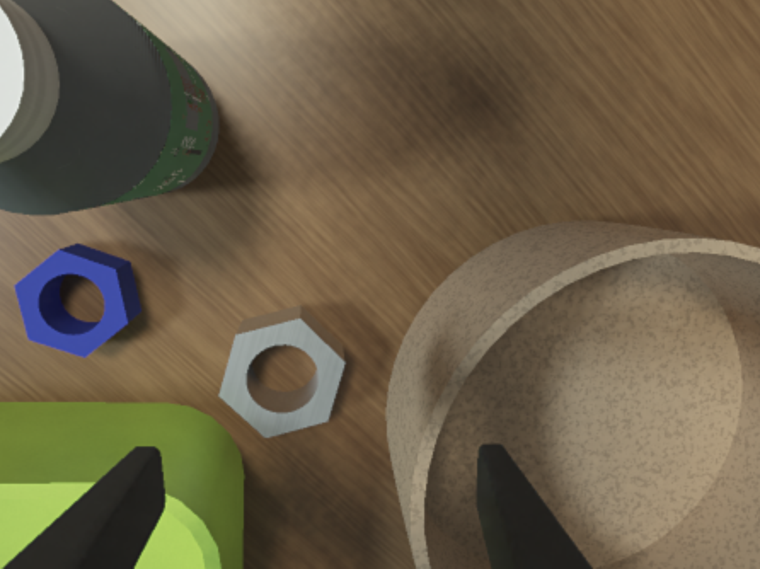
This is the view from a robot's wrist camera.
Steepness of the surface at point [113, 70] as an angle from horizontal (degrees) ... 63
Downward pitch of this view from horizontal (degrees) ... 77
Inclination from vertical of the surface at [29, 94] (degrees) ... 1
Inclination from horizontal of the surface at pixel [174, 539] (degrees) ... 0
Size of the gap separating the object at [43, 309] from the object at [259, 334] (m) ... 0.035
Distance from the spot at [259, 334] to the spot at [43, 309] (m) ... 0.072
